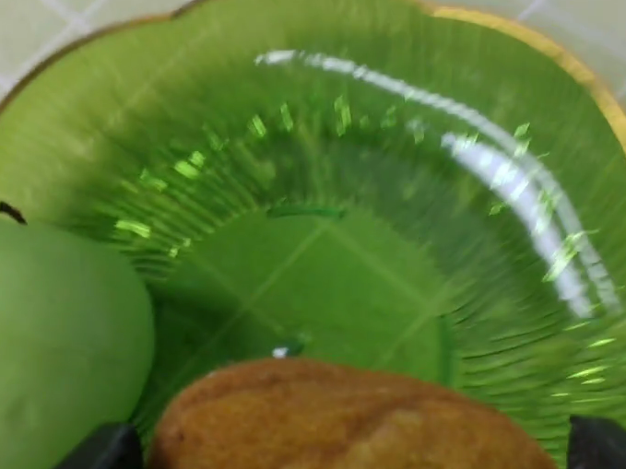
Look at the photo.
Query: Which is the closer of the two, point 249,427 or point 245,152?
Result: point 249,427
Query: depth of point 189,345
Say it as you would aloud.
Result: ten inches
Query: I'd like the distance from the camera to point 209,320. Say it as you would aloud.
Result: ten inches
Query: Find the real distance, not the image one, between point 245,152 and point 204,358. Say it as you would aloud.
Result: three inches
